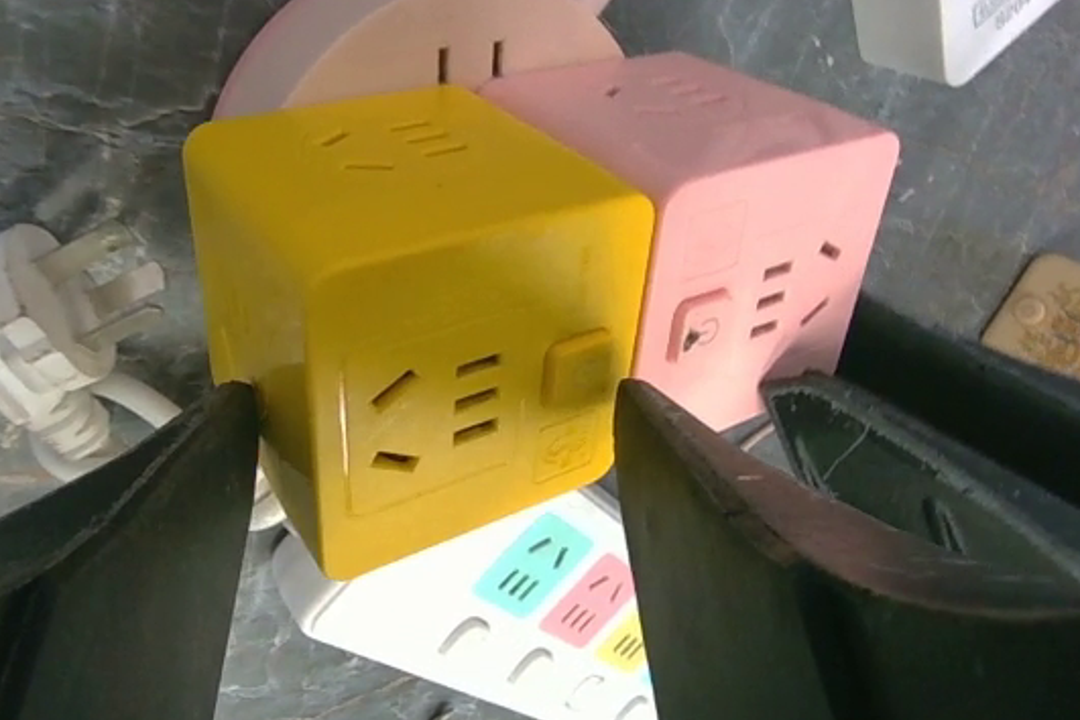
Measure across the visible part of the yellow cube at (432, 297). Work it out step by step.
Real span ≈ 7.8 cm
Endpoints: (403, 94), (467, 529)
Apparent span = √((467 − 403)² + (529 − 94)²) = 440 px
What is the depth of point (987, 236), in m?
0.382
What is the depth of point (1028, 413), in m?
0.177
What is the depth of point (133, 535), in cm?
8.7
